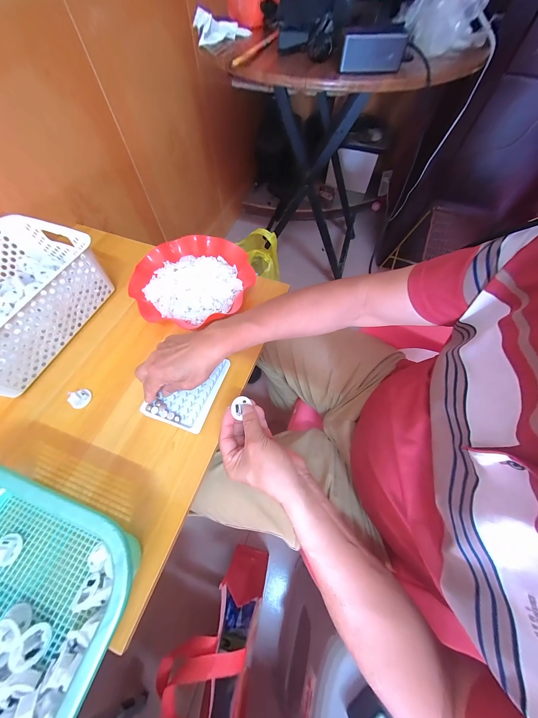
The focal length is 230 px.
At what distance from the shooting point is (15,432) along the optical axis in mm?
368

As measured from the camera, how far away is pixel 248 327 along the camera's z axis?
32.7 centimetres

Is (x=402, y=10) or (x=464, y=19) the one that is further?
(x=402, y=10)

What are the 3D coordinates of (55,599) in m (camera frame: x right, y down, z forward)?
(-0.255, 0.288, 0.278)

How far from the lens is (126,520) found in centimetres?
31.7

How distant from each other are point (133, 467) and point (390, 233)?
134.6 cm

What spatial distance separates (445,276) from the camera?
10.05 inches

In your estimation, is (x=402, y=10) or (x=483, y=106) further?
(x=483, y=106)

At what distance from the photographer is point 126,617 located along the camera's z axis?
0.27 m

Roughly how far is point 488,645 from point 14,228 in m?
0.86

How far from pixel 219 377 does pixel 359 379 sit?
11.43 inches

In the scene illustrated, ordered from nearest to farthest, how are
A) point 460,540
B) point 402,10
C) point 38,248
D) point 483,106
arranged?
point 460,540
point 38,248
point 402,10
point 483,106

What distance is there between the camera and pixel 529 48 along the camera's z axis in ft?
2.04

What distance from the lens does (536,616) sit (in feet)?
0.53

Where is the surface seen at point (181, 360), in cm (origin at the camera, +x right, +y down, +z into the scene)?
(-11.8, 0.2, 31.4)

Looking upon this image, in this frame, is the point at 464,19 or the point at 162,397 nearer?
the point at 162,397

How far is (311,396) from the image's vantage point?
1.733ft

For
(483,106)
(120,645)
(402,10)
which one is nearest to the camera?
(120,645)

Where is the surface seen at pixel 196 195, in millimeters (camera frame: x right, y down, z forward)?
(-338, -763, 1086)

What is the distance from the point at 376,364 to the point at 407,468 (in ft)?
0.82

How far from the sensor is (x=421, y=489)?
26.3cm

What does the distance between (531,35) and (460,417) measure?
1.09 meters

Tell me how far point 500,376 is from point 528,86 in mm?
1039
